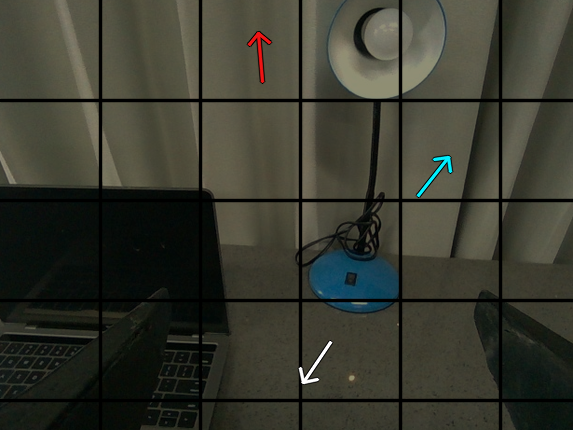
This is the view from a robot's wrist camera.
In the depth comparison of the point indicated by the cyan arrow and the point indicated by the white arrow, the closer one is the point indicated by the white arrow.
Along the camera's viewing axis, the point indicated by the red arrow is 50.7 centimeters out.
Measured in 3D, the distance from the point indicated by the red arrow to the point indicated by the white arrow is 45.3 centimeters.
